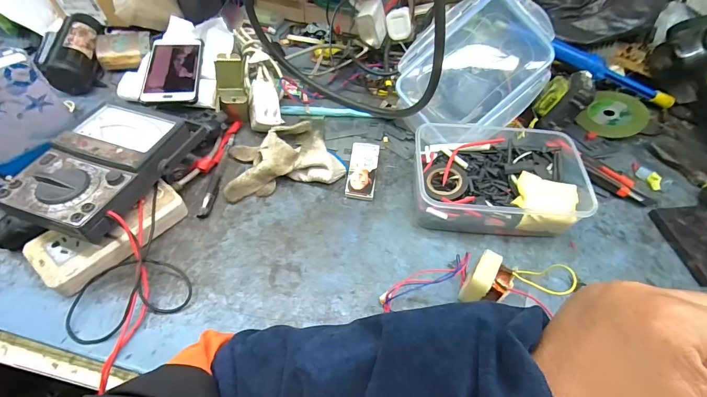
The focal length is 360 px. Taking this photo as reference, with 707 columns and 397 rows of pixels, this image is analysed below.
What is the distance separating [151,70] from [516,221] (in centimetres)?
56.4

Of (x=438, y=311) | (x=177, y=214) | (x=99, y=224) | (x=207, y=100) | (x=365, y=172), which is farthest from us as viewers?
(x=207, y=100)

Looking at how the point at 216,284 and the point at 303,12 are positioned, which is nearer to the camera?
the point at 216,284

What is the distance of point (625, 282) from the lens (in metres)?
0.18

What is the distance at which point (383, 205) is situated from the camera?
46.7 centimetres

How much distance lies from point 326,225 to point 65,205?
0.27 m

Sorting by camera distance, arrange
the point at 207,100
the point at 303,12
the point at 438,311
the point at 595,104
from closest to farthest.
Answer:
the point at 438,311
the point at 207,100
the point at 595,104
the point at 303,12

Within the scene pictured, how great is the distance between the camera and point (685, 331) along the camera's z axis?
0.14 metres

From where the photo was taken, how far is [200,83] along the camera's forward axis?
1.804 feet

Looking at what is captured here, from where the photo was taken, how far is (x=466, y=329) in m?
0.20

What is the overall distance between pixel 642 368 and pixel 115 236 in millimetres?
442

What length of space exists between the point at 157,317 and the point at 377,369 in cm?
27.4

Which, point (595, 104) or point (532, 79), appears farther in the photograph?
point (595, 104)

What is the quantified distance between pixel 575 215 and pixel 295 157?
1.138ft

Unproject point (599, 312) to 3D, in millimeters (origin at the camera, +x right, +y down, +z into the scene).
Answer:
(119, 55, 172)

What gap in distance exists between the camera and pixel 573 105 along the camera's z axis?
479 mm

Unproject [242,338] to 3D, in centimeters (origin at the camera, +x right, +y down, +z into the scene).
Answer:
(-8.2, 10.4, 26.3)

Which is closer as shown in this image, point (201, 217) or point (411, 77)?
point (201, 217)

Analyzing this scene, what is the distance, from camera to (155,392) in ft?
0.75

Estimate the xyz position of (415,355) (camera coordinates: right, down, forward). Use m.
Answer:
(0.035, 0.087, 0.198)

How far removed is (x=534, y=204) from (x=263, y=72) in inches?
16.24

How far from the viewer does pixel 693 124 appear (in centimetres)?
59.4

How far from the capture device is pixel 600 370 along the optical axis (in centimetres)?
15.8
